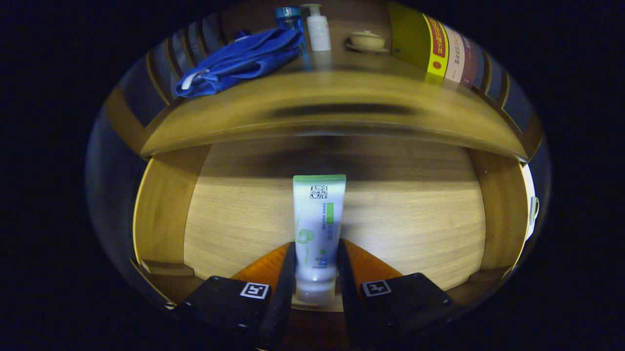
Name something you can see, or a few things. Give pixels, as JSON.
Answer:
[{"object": "wooden countertop", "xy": [337, 98]}, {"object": "green top band", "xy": [319, 177]}, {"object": "open drawer", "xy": [415, 219]}, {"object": "folded blue towel", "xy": [244, 60]}]

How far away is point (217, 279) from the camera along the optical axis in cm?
6.0

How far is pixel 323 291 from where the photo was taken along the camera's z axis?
0.342 ft
